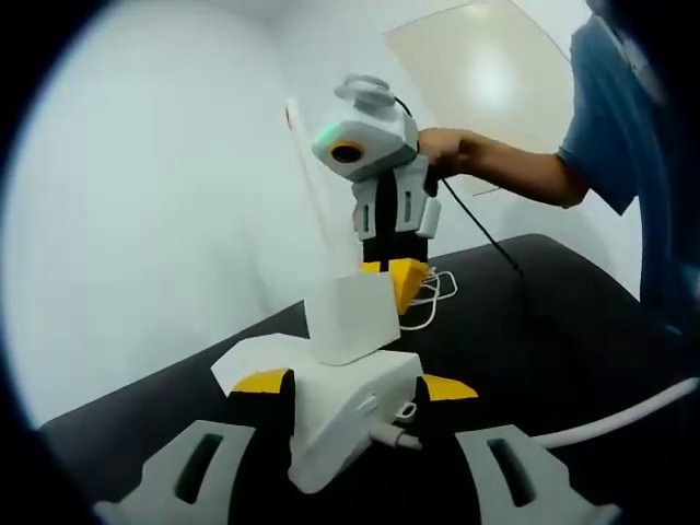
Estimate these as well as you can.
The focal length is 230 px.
estimated 3D distance, the point at (323, 91) to the point at (382, 442)	1051 mm.
camera range to the point at (298, 421)	87 mm.
the point at (382, 442) depth value	89 mm.
camera depth of the point at (429, 336)	202 mm.
spatial distance the point at (298, 421) to the point at (429, 336)	149 mm.
direct distance the point at (446, 288)–the point at (555, 280)	166 mm.
the point at (323, 91) z-depth	734 mm.
